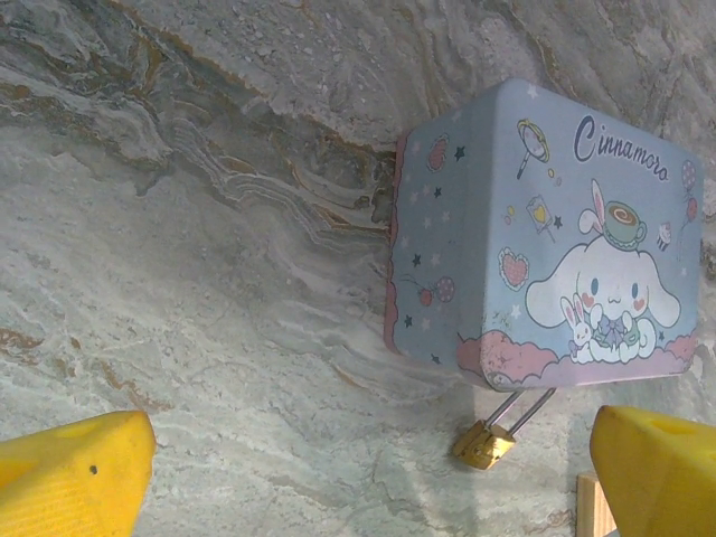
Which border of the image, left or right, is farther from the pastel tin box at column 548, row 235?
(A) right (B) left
(B) left

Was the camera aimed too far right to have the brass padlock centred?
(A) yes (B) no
(B) no

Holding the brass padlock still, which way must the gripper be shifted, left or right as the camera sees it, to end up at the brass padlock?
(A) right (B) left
(A) right

